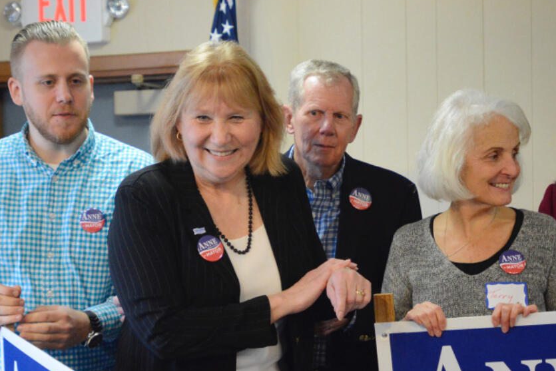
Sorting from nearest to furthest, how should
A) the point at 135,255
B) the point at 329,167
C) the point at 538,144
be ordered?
the point at 135,255, the point at 329,167, the point at 538,144

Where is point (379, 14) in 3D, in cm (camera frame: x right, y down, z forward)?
(49, -82, 340)

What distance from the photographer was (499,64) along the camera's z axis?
10.7 feet

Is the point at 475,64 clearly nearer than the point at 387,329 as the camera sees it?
No

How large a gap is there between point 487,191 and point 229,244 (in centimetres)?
66

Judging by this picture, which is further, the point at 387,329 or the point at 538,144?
the point at 538,144

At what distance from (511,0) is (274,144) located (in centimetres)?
201

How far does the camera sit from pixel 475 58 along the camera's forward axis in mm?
3289

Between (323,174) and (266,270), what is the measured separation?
68cm

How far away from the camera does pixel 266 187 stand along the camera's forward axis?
1716mm

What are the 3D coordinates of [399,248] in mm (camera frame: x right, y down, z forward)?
(313, 164, 1816)

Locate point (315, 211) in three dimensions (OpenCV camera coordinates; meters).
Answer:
(0.12, 0.08, 2.19)

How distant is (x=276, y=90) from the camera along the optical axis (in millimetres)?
3452

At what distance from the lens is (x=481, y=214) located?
177 centimetres

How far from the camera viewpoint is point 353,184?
2171mm

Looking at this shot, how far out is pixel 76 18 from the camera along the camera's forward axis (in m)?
3.69

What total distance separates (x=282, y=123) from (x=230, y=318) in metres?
0.52

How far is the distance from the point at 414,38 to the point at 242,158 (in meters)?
2.00

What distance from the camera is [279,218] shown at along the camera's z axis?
167cm

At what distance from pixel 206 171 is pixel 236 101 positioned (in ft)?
0.57

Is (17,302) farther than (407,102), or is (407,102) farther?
(407,102)

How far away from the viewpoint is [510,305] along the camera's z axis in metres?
1.50

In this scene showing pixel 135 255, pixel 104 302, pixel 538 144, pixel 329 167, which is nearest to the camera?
pixel 135 255
